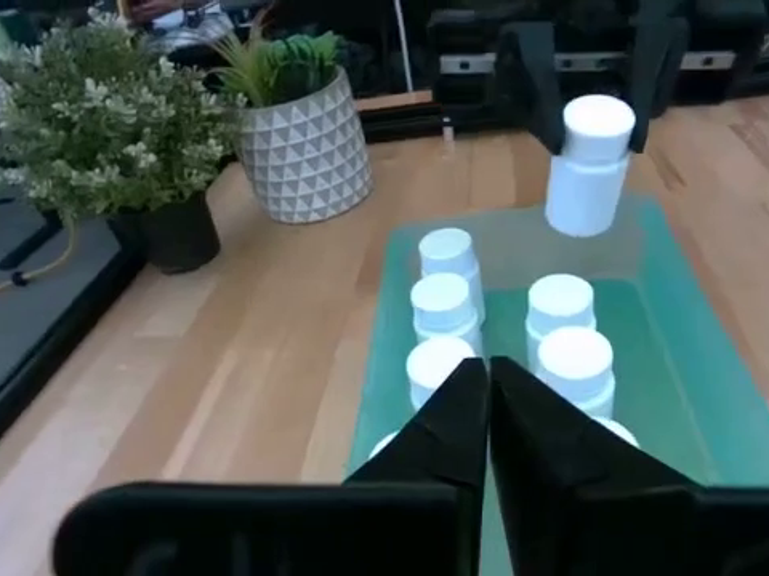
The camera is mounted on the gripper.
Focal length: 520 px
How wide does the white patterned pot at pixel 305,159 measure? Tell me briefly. Something like 12.2cm.
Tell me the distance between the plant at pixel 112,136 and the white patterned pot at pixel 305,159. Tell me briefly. roughly 16.6cm
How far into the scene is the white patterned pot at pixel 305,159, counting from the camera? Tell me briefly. The depth is 50.5cm.
